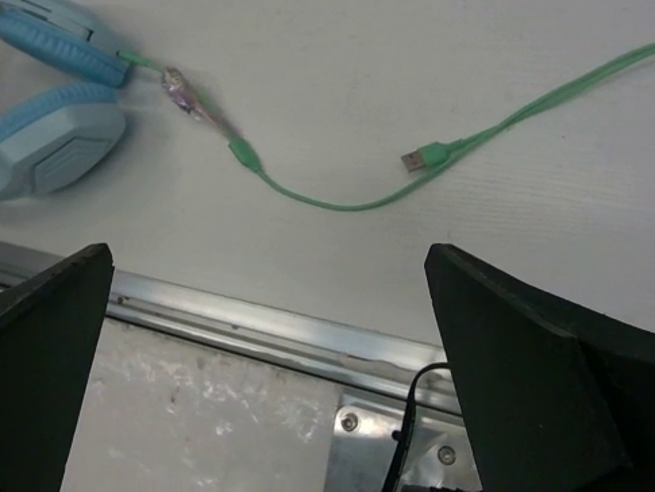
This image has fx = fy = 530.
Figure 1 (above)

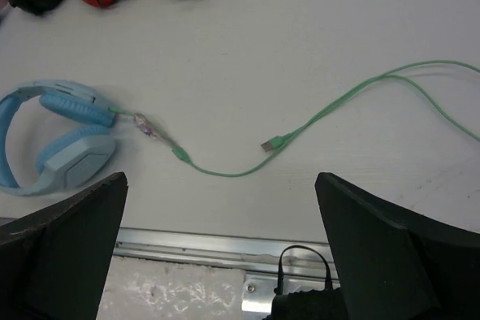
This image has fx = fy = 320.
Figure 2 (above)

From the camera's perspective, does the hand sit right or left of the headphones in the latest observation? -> right
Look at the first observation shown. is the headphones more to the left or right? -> left
